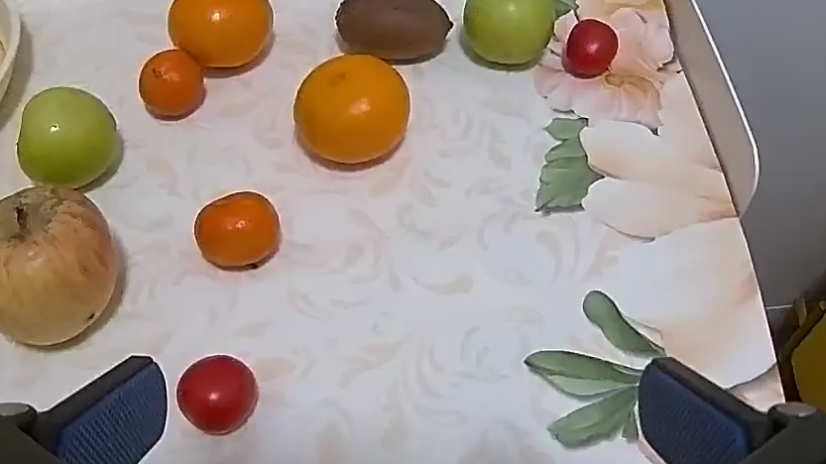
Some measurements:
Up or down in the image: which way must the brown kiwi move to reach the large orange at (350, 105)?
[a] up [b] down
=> b
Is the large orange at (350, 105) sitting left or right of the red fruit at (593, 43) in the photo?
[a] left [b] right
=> a
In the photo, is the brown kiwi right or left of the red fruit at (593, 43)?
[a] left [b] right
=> a
